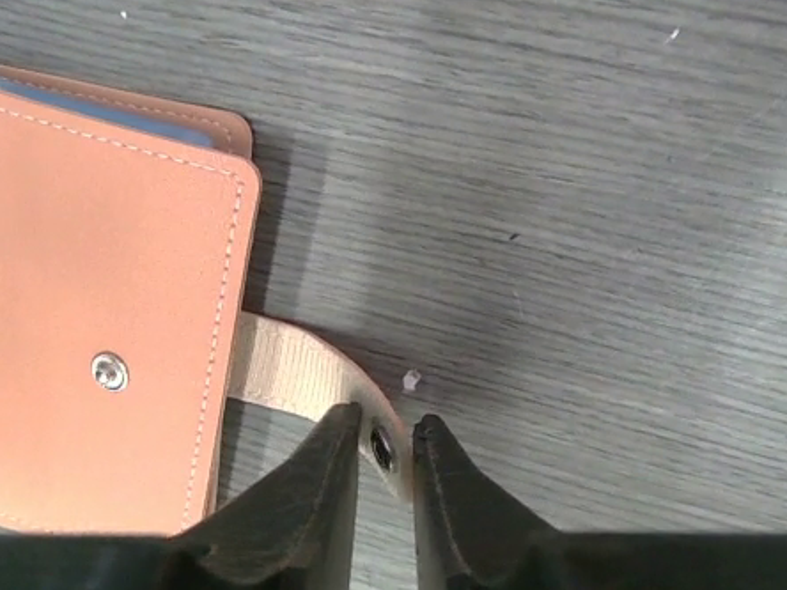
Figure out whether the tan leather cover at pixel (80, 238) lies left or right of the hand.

left

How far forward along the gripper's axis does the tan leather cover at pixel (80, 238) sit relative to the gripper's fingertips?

around 26 mm

